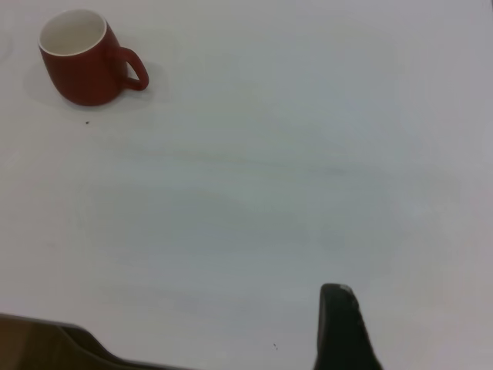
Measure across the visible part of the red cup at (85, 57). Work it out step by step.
Real size: about 9.2 cm
Endpoints: (48, 73), (119, 44)
Size in the image = sqrt((119 - 48)^2 + (73 - 44)^2) = 77 px
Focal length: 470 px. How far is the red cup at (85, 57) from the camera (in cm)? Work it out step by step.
Depth = focal length * real size / size in the image = 470 * 9.2 / 77 = 56.2 cm
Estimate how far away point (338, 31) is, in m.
0.657
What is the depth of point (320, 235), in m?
0.507
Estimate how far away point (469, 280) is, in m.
0.477
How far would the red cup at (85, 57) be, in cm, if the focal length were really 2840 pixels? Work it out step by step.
Depth = focal length * real size / size in the image = 2840 * 9.2 / 77 = 339.3 cm
